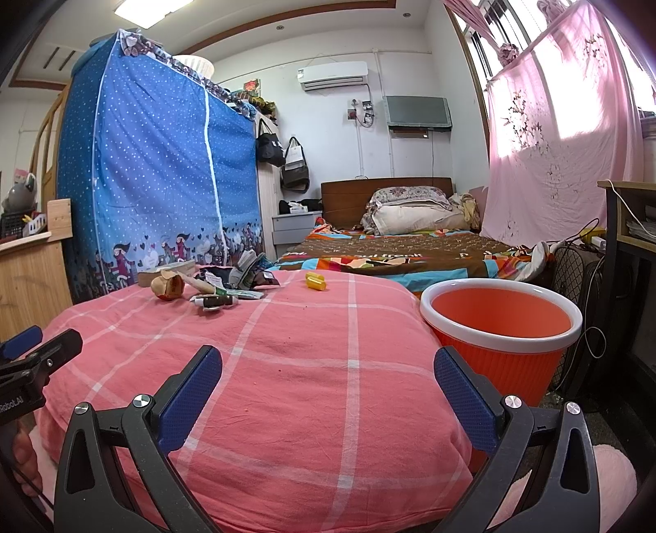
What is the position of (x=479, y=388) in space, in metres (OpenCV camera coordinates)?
(0.054, 0.040, 0.069)

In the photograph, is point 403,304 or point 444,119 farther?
point 444,119

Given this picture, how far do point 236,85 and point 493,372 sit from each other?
3.733 m

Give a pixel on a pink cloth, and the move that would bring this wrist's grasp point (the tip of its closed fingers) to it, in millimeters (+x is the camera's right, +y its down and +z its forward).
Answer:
(287, 369), offset (-33, 44, 72)

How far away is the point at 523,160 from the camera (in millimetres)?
1067

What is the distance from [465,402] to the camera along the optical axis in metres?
0.074

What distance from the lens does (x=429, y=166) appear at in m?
2.431

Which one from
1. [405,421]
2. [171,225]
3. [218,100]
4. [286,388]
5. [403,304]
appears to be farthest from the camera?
[218,100]

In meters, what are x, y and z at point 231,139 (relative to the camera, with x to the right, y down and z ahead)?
(-0.654, -0.941, 1.499)

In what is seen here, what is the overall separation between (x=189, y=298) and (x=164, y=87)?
121.9 cm

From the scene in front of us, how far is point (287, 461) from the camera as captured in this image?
120 mm

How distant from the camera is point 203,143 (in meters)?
1.194

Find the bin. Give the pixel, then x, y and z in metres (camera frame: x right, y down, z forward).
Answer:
(502, 340), at (0.189, 0.072, 0.215)

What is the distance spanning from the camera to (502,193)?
1352 mm

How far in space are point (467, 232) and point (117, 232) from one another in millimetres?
2174

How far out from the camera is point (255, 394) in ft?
0.564

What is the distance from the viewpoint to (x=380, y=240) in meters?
1.758

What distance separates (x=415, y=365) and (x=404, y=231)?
1.911 meters

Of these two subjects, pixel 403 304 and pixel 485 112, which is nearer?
pixel 403 304
